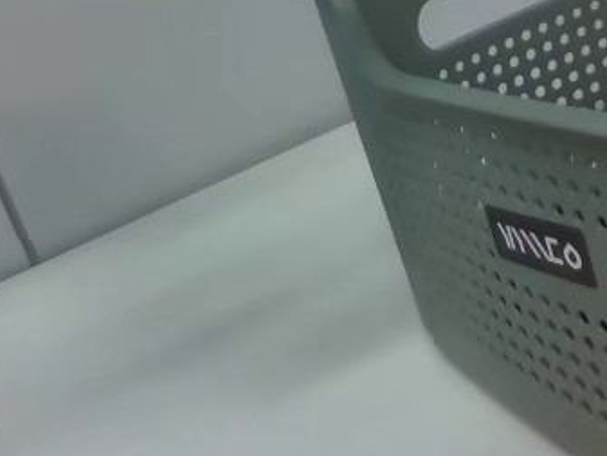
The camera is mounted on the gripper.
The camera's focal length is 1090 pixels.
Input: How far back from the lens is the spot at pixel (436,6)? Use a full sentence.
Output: The range from the camera to the spot at pixel (436,6) is 90.9 centimetres.
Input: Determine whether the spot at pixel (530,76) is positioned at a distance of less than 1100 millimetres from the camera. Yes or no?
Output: Yes
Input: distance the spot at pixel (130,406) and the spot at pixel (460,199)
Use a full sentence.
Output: Going straight from the spot at pixel (130,406) to the spot at pixel (460,199) covers 26.0 centimetres.
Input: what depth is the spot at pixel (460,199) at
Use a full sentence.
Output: Along the camera's viewing axis, the spot at pixel (460,199) is 42.9 centimetres out.
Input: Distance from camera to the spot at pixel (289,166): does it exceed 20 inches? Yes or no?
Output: Yes
